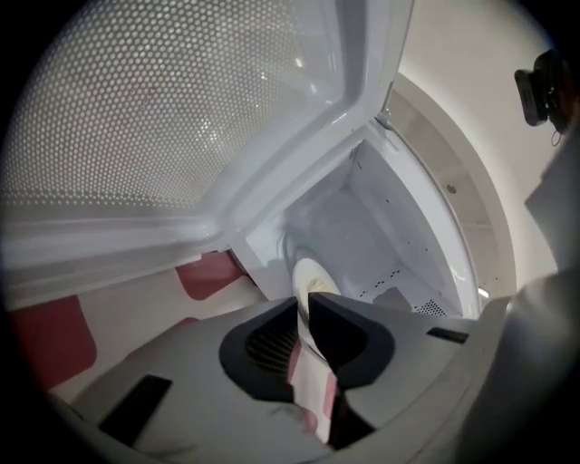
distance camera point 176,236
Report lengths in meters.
0.086
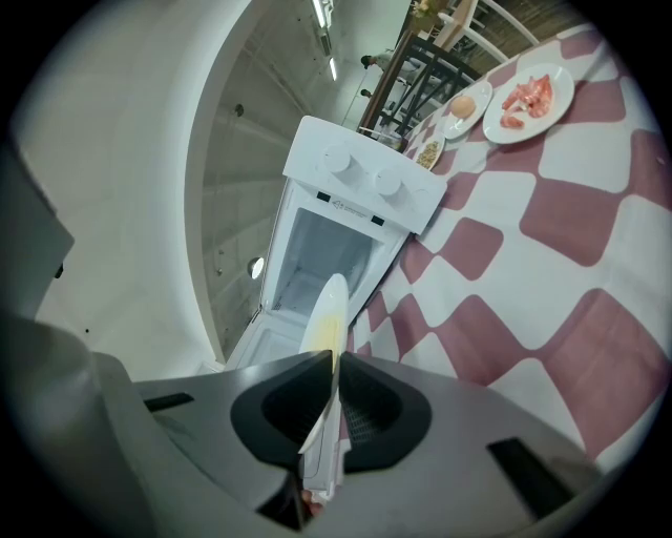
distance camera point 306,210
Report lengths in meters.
0.289
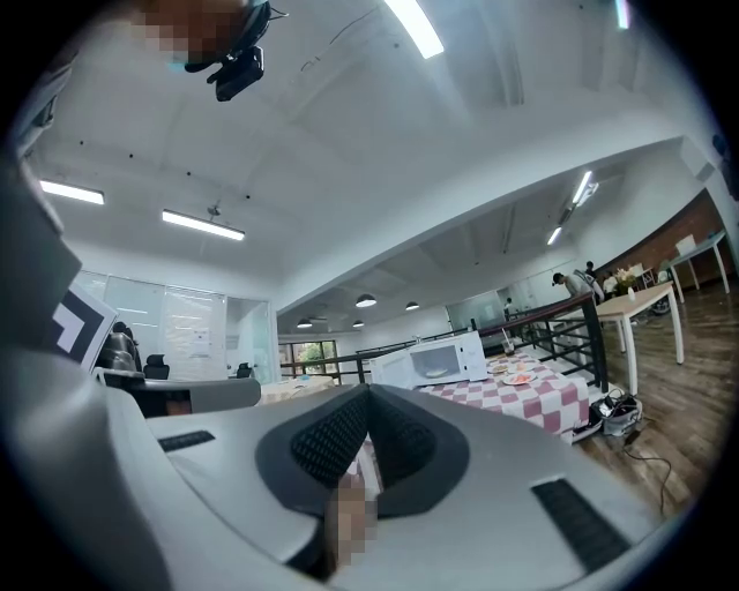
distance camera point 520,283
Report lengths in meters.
3.620
